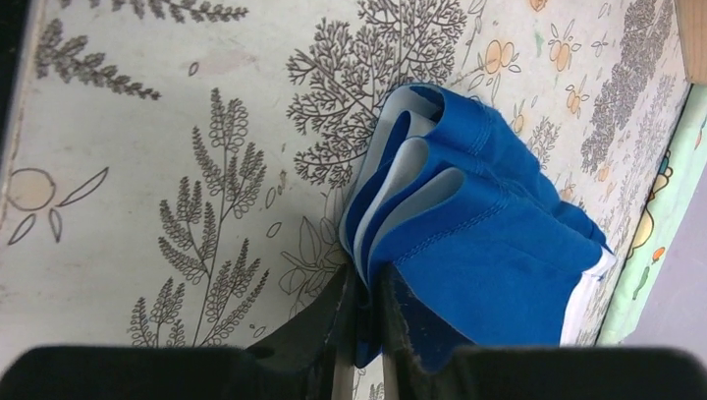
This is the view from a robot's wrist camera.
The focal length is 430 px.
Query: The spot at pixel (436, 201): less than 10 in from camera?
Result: yes
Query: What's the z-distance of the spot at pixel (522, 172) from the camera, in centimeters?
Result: 17.7
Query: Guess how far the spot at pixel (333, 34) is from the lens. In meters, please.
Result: 0.118
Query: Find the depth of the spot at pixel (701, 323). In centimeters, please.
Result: 54.3
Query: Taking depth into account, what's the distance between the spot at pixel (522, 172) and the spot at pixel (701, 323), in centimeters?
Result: 56.9
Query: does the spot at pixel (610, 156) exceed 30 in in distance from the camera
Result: no
